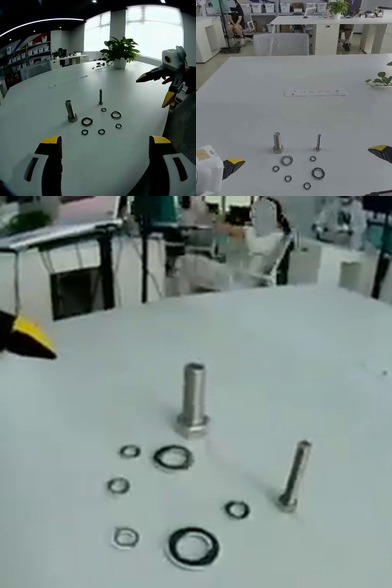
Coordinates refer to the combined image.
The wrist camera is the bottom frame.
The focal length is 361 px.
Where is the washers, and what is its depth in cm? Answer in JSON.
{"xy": [192, 548], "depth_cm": 23.4}
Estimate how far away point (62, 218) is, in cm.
85.0
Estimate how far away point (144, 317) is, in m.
0.64
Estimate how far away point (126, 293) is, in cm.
214.2
